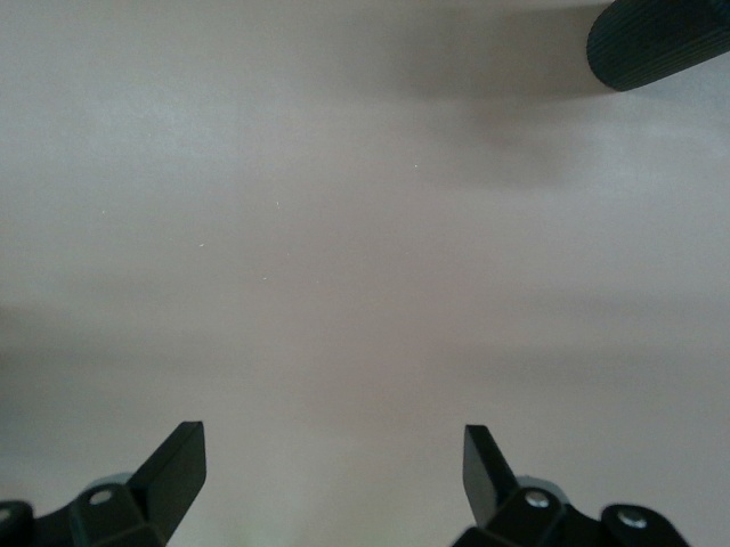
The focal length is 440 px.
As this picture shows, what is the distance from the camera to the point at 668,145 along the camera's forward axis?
1.667 feet

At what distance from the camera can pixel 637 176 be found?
51.7 centimetres

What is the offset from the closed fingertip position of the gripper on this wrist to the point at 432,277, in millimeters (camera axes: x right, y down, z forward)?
(92, -57, 387)

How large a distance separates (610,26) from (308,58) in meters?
0.316

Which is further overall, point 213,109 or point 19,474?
point 19,474

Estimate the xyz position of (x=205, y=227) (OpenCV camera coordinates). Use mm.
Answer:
(-203, -60, 551)

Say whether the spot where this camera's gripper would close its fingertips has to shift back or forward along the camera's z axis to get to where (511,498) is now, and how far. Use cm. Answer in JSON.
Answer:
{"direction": "back", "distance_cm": 5.7}

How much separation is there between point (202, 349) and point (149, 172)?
0.234m

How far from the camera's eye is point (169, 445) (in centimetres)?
13.1

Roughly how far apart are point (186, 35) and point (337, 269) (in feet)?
1.065

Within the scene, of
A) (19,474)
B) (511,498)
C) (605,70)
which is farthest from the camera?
(19,474)

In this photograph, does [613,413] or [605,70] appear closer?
[605,70]

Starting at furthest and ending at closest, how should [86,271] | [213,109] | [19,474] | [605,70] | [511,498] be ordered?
[19,474]
[86,271]
[213,109]
[605,70]
[511,498]

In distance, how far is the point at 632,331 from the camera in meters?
0.553

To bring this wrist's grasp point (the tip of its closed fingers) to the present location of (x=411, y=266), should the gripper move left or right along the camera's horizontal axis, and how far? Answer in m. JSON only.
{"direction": "right", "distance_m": 0.065}

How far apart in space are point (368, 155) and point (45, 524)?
1.561 feet

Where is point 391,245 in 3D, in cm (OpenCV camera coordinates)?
(2.9, -3.7, 54.6)

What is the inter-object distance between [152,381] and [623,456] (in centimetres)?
64.3

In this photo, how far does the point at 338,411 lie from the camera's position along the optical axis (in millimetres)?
593

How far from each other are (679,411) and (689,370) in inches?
2.26

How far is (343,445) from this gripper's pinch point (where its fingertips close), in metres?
0.471

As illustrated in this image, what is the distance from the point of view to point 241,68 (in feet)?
1.682

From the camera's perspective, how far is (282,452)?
60.8 cm

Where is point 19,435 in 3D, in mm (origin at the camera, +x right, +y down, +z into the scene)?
(-493, 228, 620)

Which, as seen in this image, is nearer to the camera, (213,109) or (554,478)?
(213,109)

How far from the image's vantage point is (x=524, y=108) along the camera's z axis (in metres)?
0.508

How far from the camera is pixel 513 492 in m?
0.112
